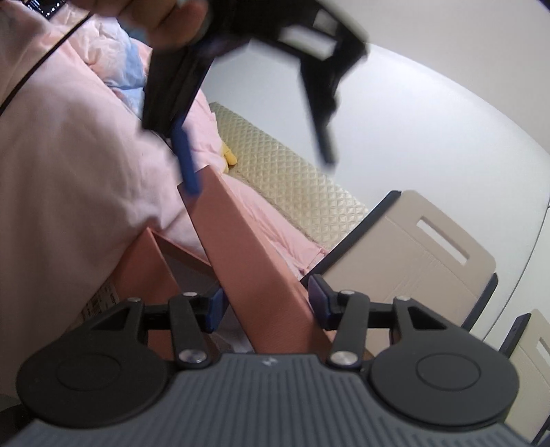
Query: Depth reading at the cream quilted headboard @ (292, 185)?
[A] 2.7 m
[B] 1.4 m
Result: [B] 1.4 m
Query: please estimate depth for pixel (453, 155)
[A] 2.5 m
[B] 1.3 m
[C] 0.7 m
[D] 0.4 m
Result: [B] 1.3 m
Query: Please verify whether the lens is less than 0.08 m from the lid @ (247, 268).
[A] Yes
[B] No
Result: [B] No
Query: pixel (470, 134) further than 0.58 m from cam
[A] No
[B] Yes
Result: [B] Yes
Query: Give me the range from the camera to pixel (267, 74).
[A] 4.3 m
[B] 2.0 m
[C] 9.0 m
Result: [B] 2.0 m
Query: I'm checking: pixel (370, 32) further than 3 m from the camera?
[A] No
[B] Yes
Result: [A] No
Query: Depth to pixel (452, 268), please.
[A] 0.7 m
[B] 0.4 m
[C] 0.3 m
Result: [B] 0.4 m
